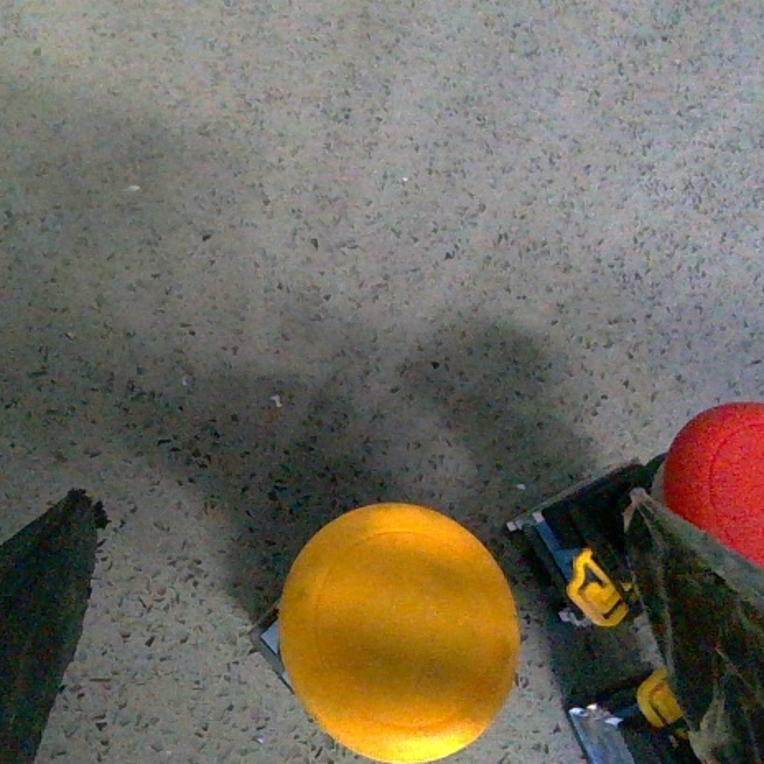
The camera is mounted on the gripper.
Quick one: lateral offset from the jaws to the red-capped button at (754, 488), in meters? right by 0.068 m
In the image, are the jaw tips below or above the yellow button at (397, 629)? above
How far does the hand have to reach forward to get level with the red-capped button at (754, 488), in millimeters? 8 mm
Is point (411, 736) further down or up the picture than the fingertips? down
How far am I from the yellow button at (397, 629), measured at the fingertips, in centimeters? 1.8 cm
